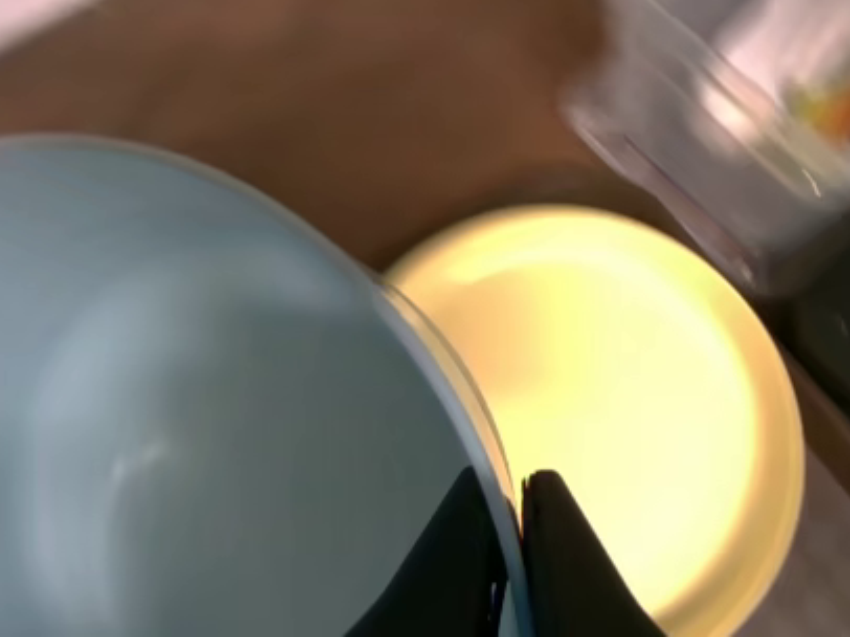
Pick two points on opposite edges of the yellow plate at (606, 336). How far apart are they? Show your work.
True span ≈ 17.7 cm
Edge pixels: (520, 210), (757, 600)
Span in the image = √((757 − 520)² + (600 − 210)²) = 456 px
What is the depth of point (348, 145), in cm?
34.1
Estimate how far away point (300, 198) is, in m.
0.331
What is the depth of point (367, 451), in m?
0.123
